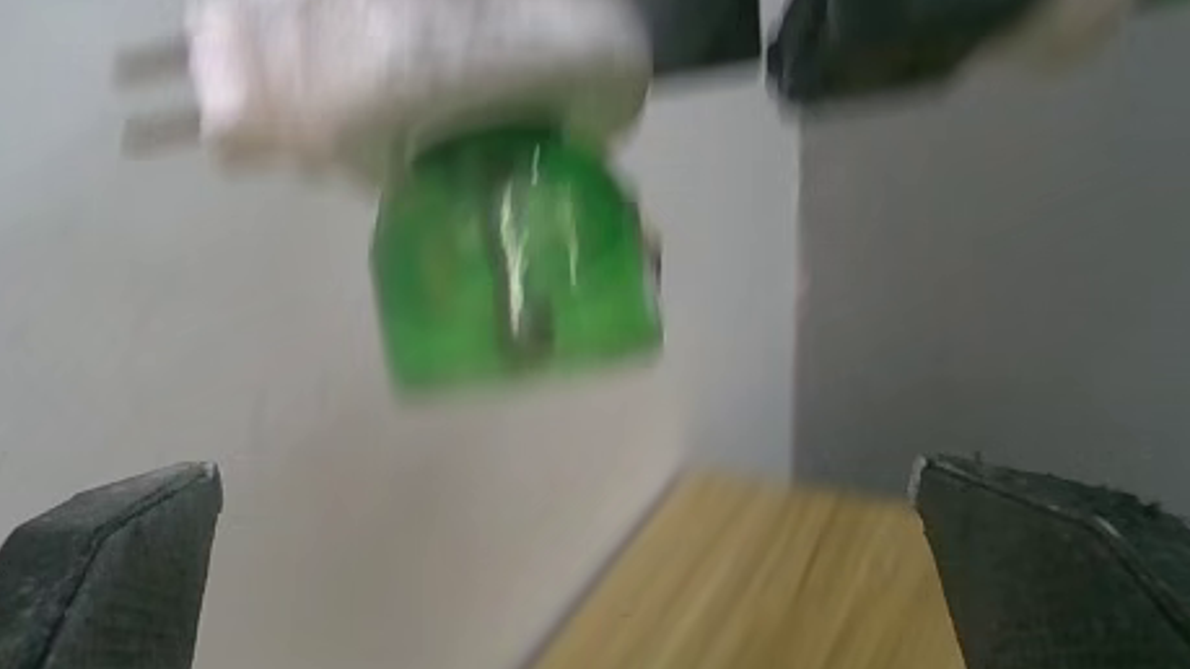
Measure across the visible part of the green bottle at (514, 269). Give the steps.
True size ≈ 3.0 cm
Endpoints: (492, 130), (532, 373)
Apparent size = √((532 − 492)² + (373 − 130)²) = 246 px
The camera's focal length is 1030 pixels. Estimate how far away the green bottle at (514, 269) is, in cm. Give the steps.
Depth = focal length × true size / apparent size = 1030 × 3.0 / 246 = 12.6 cm
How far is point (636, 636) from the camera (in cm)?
47.8
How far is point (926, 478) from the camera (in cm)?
10.4
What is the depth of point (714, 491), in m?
0.575
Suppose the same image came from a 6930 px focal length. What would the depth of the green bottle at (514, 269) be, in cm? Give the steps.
Depth = focal length × true size / apparent size = 6930 × 3.0 / 246 = 84.5 cm
